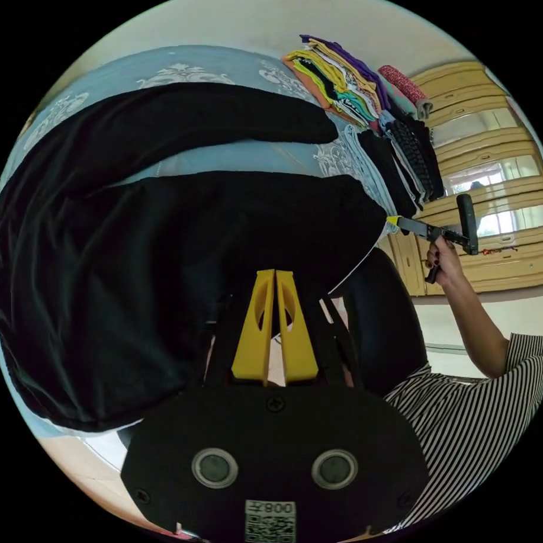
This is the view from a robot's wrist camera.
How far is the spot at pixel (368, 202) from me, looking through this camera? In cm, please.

35.9 cm

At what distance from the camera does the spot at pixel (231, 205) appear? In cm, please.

21.1 cm

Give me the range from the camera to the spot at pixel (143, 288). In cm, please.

14.7 cm

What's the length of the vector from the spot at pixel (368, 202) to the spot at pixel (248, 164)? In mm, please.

303 mm

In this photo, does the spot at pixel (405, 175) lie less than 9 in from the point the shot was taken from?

no

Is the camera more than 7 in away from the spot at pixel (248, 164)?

yes

